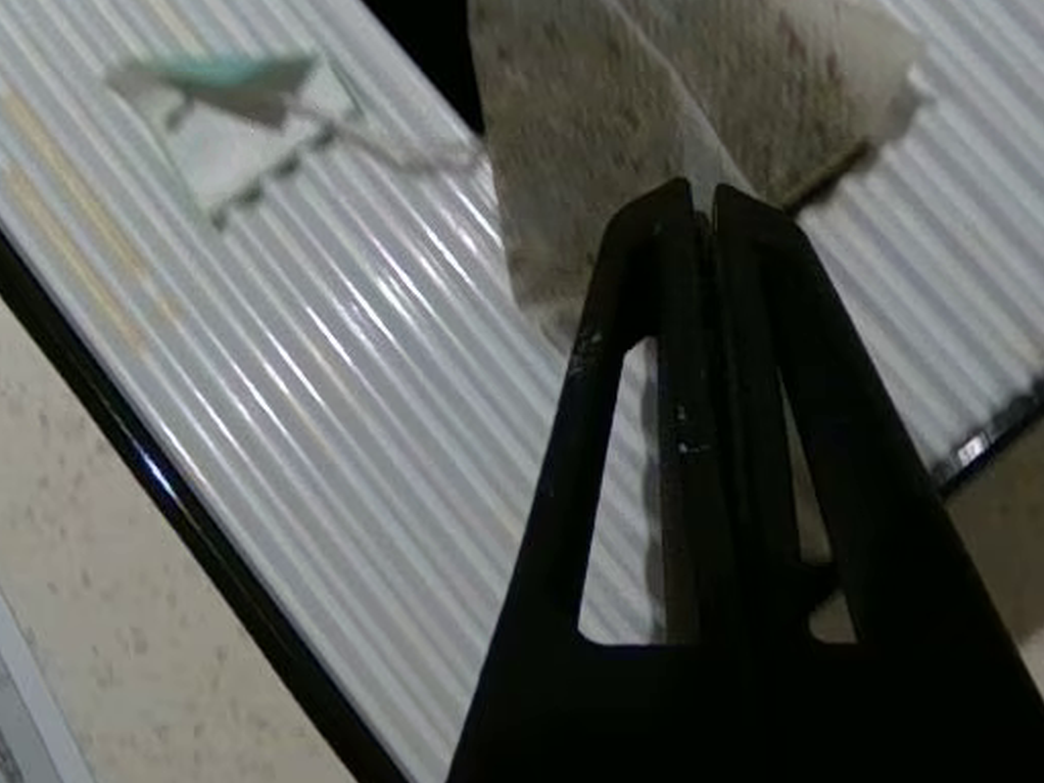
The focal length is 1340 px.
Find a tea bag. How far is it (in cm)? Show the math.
Location: (673, 62)
Opposite edges: (481, 96), (906, 80)
Span in the image = √((906 − 481)² + (96 − 80)²) = 425 px
Real span ≈ 4.3 cm
Depth = focal length × real span ÷ span in the image = 1340 × 4.3 ÷ 425 = 13.6 cm
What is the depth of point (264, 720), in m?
0.29
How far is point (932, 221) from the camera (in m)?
0.13
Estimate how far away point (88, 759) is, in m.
0.29
